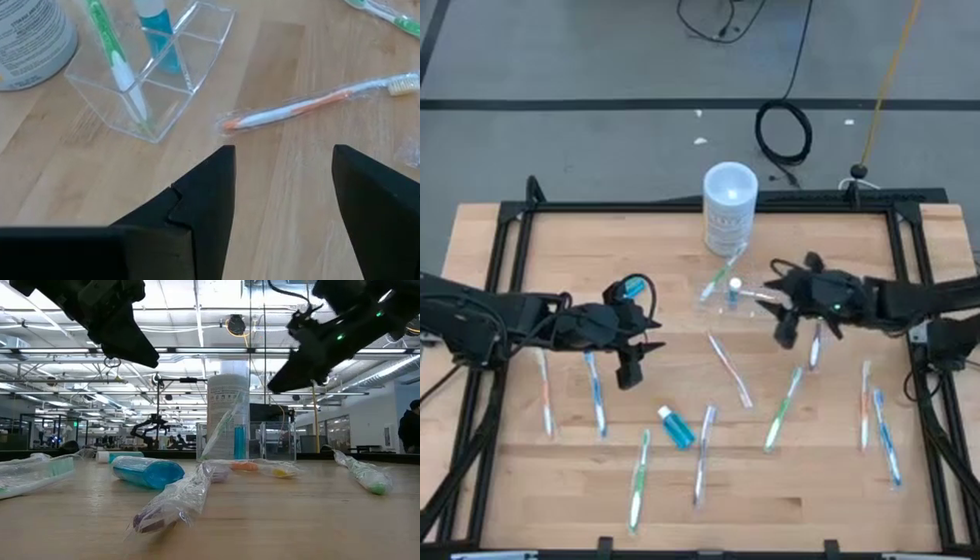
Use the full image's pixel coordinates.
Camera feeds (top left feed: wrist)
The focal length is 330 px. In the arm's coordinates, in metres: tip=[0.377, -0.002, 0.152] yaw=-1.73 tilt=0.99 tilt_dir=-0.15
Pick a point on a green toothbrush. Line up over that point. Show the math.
Green toothbrush: pixel (96, 12)
Going straight down, the gripper lands at: (270, 256)
Error right in the image: about -0.128 m
Error up in the image: about 0.150 m
Image right, in the arm's axes = (cos(yaw), sin(yaw)) = (cos(-1.73), sin(-1.73)) = (-0.159, -0.987)
Image up, in the arm's axes = (-sin(yaw), cos(yaw)) = (0.987, -0.159)
Move = error right * image right + error up * image up = -0.128 * (-0.159, -0.987) + 0.150 * (0.987, -0.159) = (0.168, 0.102) m
Goal = tip + move = (0.377, -0.002) + (0.168, 0.102) = (0.545, 0.100) m
Length of the move = sqrt(0.168^2 + 0.102^2) = 0.197 m
Lined up before the move (within 0.02 m)? 0.197 >= 0.02, so no
